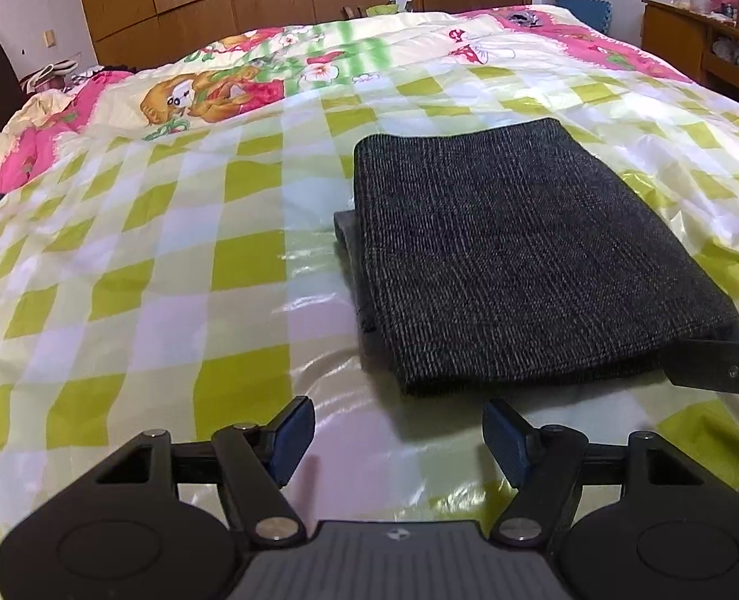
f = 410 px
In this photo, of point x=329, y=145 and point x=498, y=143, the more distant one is point x=329, y=145.
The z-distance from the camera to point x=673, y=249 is 210 millimeters.
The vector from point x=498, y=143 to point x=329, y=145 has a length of 190 millimeters.
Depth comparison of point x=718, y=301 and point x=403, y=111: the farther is point x=403, y=111.
